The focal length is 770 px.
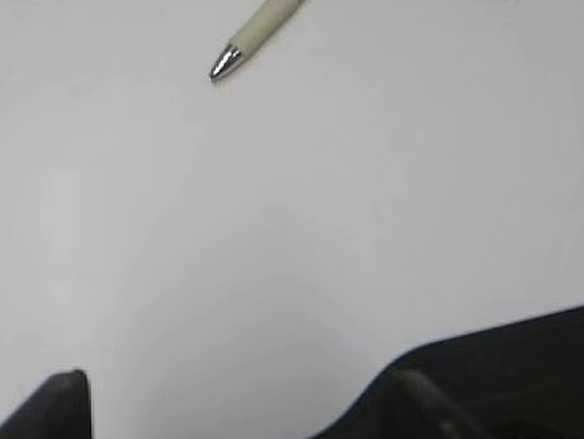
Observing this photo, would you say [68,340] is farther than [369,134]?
No

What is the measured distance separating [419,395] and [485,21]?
0.926 ft

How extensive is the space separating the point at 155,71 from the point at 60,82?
0.041 m

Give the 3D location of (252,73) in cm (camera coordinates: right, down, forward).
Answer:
(-1.7, -6.4, 33.7)

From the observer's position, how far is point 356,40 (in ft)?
1.141

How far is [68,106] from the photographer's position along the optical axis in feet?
1.057

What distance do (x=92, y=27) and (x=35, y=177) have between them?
72 millimetres

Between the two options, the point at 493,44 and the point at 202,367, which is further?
the point at 493,44

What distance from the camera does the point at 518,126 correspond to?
1.136ft

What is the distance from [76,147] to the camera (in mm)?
318

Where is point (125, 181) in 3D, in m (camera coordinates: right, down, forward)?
(-0.069, -0.016, 0.317)

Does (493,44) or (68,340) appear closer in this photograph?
(68,340)

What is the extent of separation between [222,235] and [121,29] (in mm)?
103

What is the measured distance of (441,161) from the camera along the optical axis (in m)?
0.337

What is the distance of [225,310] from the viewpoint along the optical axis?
308 millimetres

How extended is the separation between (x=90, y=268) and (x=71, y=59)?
9.3 centimetres

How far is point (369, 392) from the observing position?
0.311m

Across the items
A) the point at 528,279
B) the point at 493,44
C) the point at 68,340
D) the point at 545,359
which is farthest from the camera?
the point at 545,359

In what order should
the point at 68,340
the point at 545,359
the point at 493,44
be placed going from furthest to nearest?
the point at 545,359 → the point at 493,44 → the point at 68,340

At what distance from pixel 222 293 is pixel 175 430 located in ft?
0.184

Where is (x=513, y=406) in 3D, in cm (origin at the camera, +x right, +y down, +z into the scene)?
(28.2, 24.0, 103.0)

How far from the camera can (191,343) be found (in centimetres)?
30.3

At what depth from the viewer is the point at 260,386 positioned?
0.991 feet
